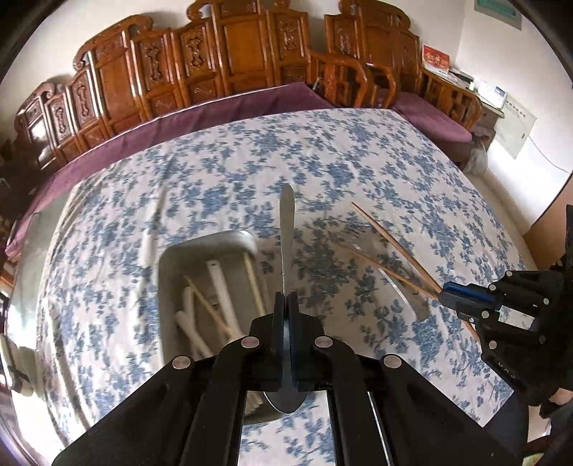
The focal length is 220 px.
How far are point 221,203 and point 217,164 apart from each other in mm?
115

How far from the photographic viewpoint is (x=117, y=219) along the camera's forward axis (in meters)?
0.345

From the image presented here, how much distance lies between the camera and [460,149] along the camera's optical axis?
32.28 inches

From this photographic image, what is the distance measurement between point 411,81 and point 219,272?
1.644 m

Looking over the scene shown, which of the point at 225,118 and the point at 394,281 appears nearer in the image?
the point at 394,281

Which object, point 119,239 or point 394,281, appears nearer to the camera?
point 394,281

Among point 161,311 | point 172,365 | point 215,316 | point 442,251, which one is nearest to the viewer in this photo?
point 172,365

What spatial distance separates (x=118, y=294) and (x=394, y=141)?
0.666 m

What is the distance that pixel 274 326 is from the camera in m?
0.092

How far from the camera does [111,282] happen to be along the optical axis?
0.898 feet

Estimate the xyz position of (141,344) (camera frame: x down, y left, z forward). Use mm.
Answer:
(135, 194, 227)

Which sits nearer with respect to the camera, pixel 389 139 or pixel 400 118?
pixel 389 139

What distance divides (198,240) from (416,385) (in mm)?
256

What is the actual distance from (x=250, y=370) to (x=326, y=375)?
2.8 cm

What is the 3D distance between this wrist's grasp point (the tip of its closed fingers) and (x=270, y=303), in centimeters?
13.7

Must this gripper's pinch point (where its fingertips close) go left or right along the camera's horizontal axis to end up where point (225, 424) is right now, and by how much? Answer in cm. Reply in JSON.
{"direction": "left", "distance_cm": 1.6}

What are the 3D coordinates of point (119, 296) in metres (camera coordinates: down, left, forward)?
(0.081, 0.258, 0.262)

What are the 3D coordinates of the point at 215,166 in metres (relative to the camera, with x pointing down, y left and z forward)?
(-0.155, 0.142, 0.408)

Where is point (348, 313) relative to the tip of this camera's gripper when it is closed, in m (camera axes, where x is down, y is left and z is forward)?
(0.051, -0.076, 0.123)

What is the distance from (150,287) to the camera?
0.272 metres

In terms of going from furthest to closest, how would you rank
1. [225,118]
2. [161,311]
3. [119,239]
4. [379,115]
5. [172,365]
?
[225,118] → [379,115] → [119,239] → [161,311] → [172,365]

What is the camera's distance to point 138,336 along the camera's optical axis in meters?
0.232

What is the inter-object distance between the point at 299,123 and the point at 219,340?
502mm

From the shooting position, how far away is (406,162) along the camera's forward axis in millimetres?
417

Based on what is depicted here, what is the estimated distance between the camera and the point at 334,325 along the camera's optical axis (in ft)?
0.809

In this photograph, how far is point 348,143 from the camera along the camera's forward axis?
447 millimetres

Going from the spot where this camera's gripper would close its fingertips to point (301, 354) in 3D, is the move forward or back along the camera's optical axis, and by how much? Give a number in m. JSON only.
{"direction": "back", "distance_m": 0.053}
